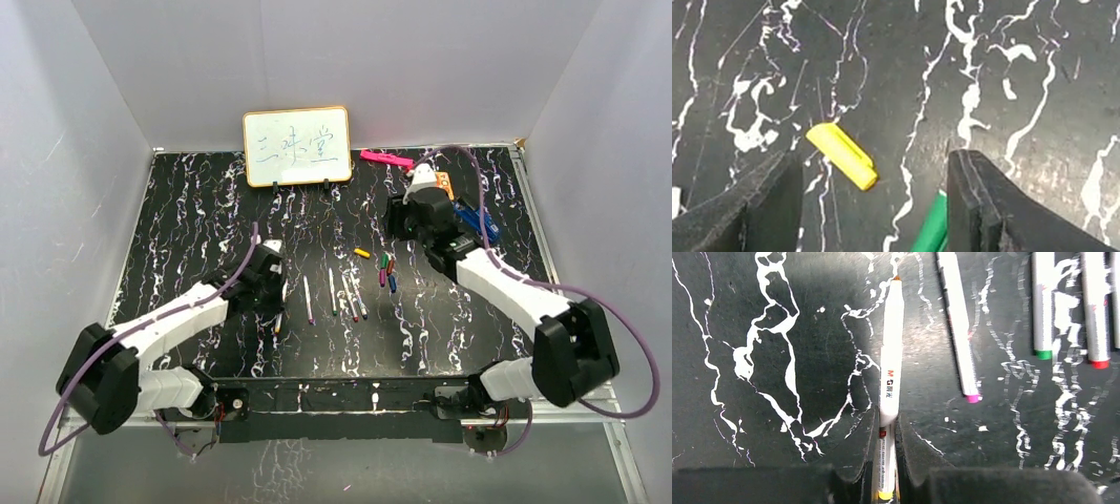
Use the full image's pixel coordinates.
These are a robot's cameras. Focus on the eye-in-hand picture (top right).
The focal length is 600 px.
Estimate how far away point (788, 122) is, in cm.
32.4
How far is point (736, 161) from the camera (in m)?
0.324
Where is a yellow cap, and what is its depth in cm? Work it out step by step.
Location: (839, 153)
Endpoints: (814, 124), (874, 184)
Apparent size = sqrt((874 - 814)^2 + (184 - 124)^2) = 85 px
Actual size: about 4.4 cm
Distance = focal length * actual size / apparent size = 600 * 4.4 / 85 = 31.1 cm
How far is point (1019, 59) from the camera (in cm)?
30.9
